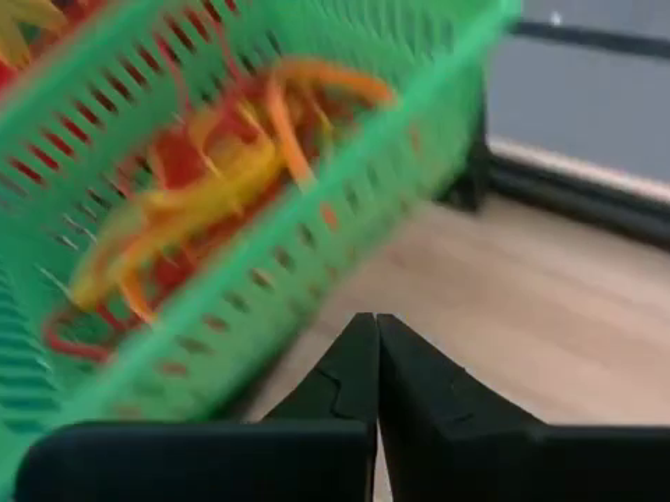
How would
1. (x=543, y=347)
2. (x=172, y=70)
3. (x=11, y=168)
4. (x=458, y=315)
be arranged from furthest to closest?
(x=458, y=315) → (x=543, y=347) → (x=172, y=70) → (x=11, y=168)

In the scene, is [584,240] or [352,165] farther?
[584,240]

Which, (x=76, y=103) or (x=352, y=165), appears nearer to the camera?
(x=352, y=165)

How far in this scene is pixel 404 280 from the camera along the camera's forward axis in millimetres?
282

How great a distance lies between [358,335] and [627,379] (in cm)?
19.7

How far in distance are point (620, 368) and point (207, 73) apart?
0.242 m

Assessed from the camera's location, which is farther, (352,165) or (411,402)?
(352,165)

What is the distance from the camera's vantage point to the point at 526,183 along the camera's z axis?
0.265 meters

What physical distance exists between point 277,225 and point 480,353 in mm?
171

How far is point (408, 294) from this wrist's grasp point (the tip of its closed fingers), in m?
0.171

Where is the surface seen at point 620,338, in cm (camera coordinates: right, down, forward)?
(14.7, 4.5, 23.0)

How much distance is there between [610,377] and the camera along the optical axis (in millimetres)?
223

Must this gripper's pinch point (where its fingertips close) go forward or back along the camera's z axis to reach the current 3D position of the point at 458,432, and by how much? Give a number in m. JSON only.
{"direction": "back", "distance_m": 0.053}

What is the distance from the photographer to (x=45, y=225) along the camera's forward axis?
0.585 feet

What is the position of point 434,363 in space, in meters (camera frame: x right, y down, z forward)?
(0.017, 0.019, 0.078)

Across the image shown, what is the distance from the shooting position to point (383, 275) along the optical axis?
0.945ft

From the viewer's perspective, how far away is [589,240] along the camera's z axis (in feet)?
0.836

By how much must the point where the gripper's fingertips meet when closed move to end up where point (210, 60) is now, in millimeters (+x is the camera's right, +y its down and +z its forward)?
(-64, -100, 84)

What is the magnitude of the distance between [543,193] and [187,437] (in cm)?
26.6

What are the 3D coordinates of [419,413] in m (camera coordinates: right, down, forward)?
(0.012, 0.024, 0.066)

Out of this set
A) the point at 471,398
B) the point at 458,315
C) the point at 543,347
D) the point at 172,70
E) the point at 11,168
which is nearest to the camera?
the point at 471,398

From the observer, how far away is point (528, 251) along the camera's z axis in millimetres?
264

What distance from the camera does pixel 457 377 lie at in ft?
0.238

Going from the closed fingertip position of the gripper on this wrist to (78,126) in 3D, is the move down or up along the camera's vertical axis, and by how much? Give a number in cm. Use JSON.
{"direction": "up", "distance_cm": 6.6}

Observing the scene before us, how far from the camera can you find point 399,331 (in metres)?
0.095
